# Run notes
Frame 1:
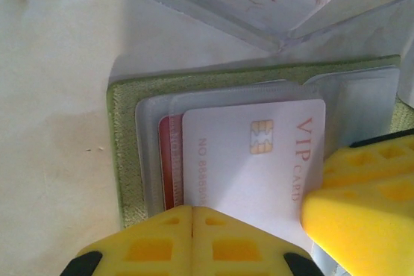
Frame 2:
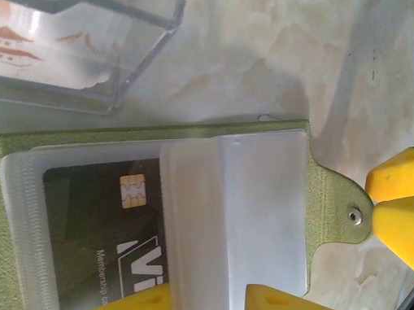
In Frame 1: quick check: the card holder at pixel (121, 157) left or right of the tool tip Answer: From what I can see, left.
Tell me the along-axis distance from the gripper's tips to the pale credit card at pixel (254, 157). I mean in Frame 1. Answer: 0.01 m in the pointing direction.
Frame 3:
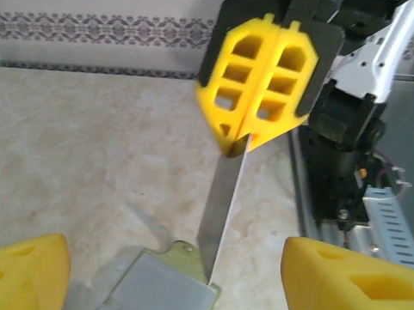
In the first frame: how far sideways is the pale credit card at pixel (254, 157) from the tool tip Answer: About 0.02 m right, I think.
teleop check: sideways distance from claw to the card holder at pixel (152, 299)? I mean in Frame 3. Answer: Best guess: 0.02 m left.
